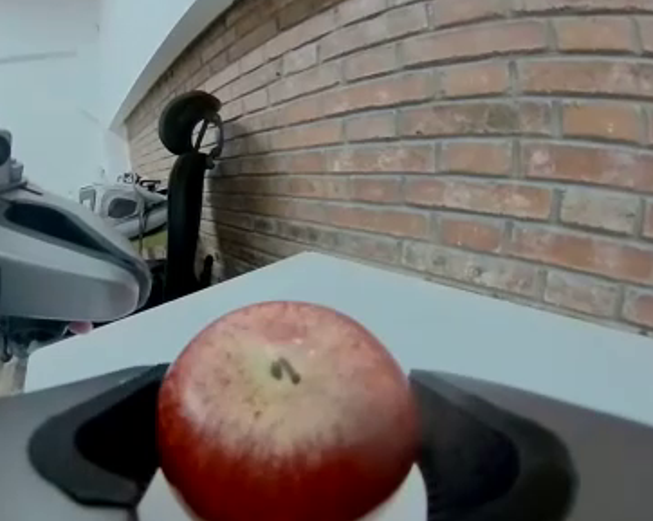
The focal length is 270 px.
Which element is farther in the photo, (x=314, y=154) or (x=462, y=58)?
(x=314, y=154)

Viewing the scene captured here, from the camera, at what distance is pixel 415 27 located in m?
0.349

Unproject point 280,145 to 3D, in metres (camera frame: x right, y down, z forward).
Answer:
(-0.110, -0.283, 0.628)

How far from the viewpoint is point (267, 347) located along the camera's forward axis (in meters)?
0.074

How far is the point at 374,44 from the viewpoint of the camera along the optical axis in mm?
402

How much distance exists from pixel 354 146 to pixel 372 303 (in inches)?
11.63

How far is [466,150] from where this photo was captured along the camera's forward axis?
0.378 m

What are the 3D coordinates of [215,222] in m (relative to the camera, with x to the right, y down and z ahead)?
(-0.415, -0.140, 0.967)

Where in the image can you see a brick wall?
[596,109]

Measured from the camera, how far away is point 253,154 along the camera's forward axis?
2.318 ft

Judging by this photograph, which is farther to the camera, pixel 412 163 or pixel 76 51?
pixel 76 51

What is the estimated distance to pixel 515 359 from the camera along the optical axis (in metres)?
0.290

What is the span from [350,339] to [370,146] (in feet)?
1.535

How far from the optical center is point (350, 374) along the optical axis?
0.073 meters

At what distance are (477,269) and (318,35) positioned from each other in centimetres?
54.3

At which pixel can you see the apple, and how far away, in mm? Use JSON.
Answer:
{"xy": [285, 404], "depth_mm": 65}

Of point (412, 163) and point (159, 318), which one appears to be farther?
point (412, 163)

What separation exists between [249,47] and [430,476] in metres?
0.850

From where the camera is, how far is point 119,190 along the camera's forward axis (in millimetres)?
793
